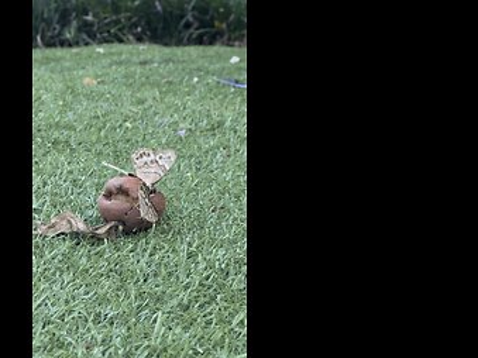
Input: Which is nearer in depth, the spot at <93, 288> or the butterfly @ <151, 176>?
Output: the spot at <93, 288>
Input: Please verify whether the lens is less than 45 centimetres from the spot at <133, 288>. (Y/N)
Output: N
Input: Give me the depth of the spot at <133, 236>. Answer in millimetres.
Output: 980 millimetres
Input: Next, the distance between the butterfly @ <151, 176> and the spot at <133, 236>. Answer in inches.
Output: 2.2 inches
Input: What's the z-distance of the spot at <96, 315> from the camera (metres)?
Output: 0.840 metres
